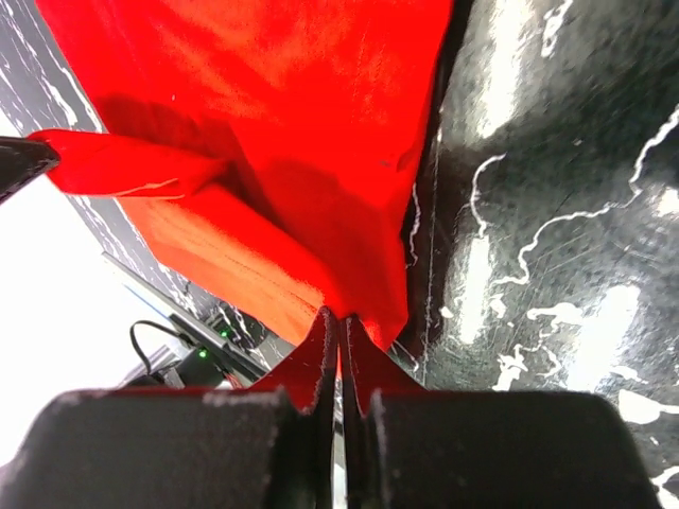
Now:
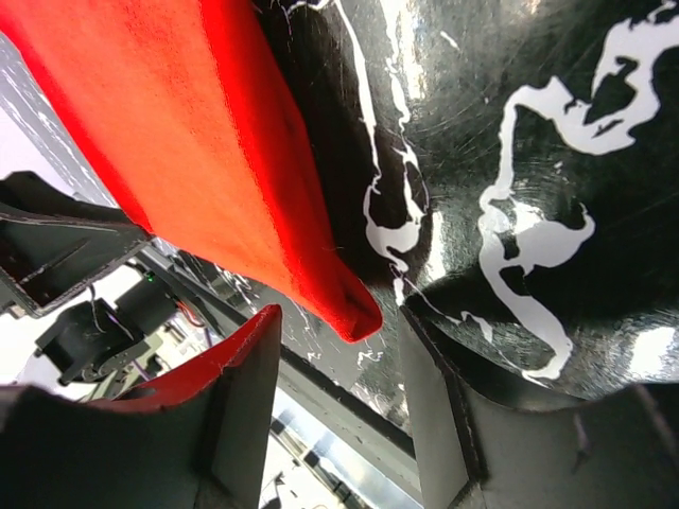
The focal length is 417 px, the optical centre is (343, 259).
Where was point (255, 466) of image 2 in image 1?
on the gripper
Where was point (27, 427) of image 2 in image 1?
on the gripper
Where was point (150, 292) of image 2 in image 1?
[203, 365]
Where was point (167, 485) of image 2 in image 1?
on the gripper
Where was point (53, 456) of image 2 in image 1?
on the gripper
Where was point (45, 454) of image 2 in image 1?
on the gripper
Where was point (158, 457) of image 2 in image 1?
on the gripper
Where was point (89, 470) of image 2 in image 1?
on the gripper
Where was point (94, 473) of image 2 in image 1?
on the gripper
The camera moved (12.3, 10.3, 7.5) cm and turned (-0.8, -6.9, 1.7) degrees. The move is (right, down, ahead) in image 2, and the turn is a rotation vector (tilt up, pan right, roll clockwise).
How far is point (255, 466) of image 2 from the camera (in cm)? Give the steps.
In image 1: it moves with the camera, so can't triangulate
Depth ≈ 10.4 cm
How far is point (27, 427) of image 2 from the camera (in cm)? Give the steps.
In image 1: it moves with the camera, so can't triangulate
Depth ≈ 3.5 cm
